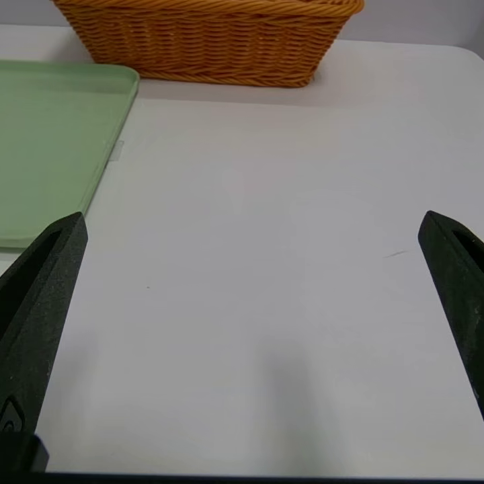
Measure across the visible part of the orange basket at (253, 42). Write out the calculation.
True span ~ 24.0 cm
Edges: (83, 43), (331, 43)
Span in pixels = 331 - 83 = 248 px
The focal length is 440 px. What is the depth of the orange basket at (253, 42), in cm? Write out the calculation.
Depth = focal length * true span / span in pixels = 440 * 24.0 / 248 = 42.6 cm
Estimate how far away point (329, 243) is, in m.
0.277
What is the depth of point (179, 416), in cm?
19.1
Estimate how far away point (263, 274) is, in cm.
25.6
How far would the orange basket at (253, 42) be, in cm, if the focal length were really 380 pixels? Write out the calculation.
Depth = focal length * true span / span in pixels = 380 * 24.0 / 248 = 36.8 cm
